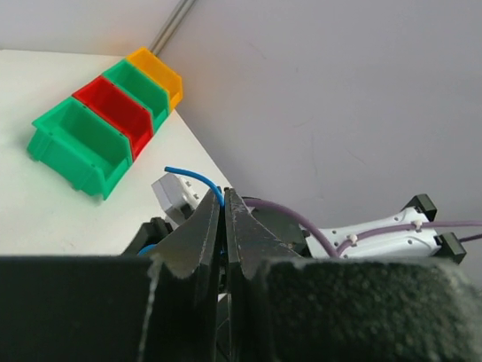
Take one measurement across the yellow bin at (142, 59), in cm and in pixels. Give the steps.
True size ≈ 17.9 cm
Edges: (138, 50), (181, 99)
Size in pixels = √((181 − 138)² + (99 − 50)²) = 65 px
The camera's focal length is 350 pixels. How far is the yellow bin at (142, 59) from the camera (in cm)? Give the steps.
Depth = focal length × true size ÷ size in pixels = 350 × 17.9 ÷ 65 = 96.4 cm
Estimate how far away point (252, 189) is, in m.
1.006
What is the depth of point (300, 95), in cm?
88.1
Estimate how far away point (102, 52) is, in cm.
95.7
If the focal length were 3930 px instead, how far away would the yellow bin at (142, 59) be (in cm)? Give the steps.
Depth = focal length × true size ÷ size in pixels = 3930 × 17.9 ÷ 65 = 1082.3 cm
